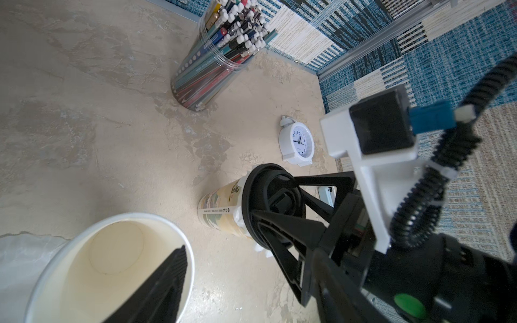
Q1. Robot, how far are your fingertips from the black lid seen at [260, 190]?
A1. 102 millimetres

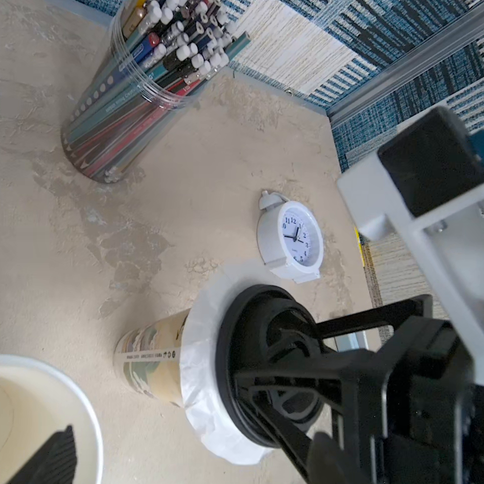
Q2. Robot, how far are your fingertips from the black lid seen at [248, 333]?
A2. 109 millimetres

